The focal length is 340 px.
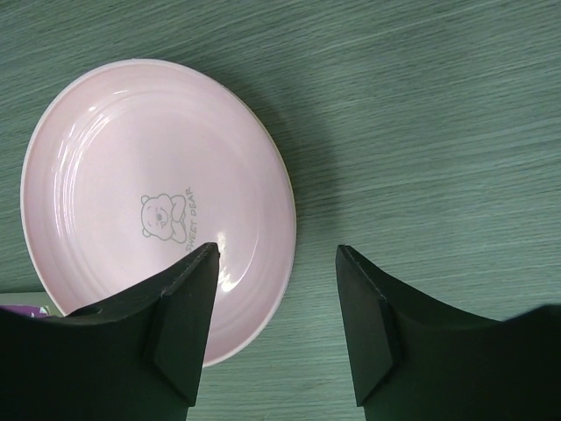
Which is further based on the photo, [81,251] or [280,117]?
[81,251]

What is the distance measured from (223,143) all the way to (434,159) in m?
0.129

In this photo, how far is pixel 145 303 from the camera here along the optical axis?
8.1 centimetres

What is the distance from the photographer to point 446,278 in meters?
0.215

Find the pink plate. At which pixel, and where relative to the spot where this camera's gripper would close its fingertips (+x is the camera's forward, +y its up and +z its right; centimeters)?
(131, 176), offset (8.6, 4.1, -10.0)

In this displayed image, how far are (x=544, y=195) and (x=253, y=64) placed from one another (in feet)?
0.625

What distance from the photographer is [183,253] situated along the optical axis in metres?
0.237

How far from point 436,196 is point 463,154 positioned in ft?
0.093

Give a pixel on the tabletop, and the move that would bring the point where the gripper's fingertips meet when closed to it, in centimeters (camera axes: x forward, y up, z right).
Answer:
(422, 132), offset (5.4, 6.5, 8.6)

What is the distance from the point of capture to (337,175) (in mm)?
219

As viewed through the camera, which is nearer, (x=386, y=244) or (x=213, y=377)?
(x=386, y=244)

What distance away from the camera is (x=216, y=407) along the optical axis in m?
0.270

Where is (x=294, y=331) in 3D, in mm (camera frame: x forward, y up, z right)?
(244, -87, 9)

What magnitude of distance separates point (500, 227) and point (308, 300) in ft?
0.421

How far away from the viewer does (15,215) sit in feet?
0.920

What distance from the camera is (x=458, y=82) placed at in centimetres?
19.5

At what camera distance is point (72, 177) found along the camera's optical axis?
24.0 cm

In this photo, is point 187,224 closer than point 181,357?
No

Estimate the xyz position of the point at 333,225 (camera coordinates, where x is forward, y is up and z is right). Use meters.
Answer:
(0.225, -0.010, 0.034)
